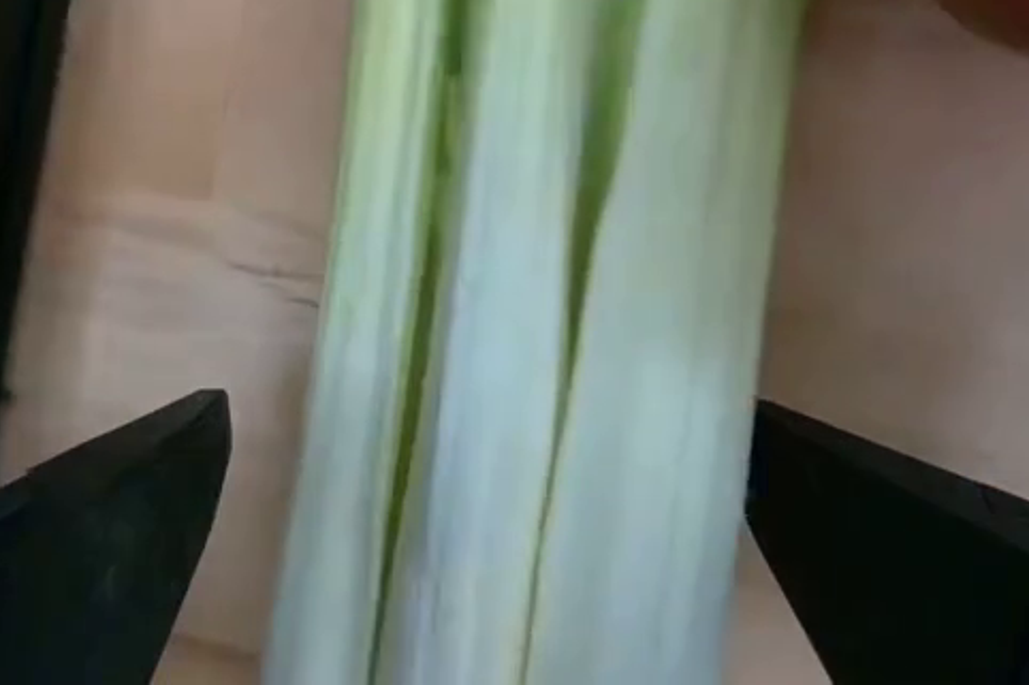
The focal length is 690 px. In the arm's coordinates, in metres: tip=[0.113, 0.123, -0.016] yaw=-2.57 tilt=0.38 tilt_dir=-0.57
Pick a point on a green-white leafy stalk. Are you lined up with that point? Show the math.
Green-white leafy stalk: pixel (556, 280)
Going straight down, the gripper lands at: (495, 427)
Error right in the image ≈ 0.009 m
Error up in the image ≈ 0.023 m
Image right, in the arm's axes = (cos(yaw), sin(yaw)) = (cos(-2.57), sin(-2.57)) = (-0.841, -0.541)
Image up, in the arm's axes = (-sin(yaw), cos(yaw)) = (0.541, -0.841)
Move = error right × image right + error up × image up = 0.009 × (-0.841, -0.541) + 0.023 × (0.541, -0.841) = (0.005, -0.024) m
Goal = tip + move = (0.113, 0.123) + (0.005, -0.024) = (0.118, 0.099) m
Distance to move = √(0.005² + (-0.024)²) = 0.025 m
Lined up (within 0.02 m)? 0.025 ≥ 0.02, so no
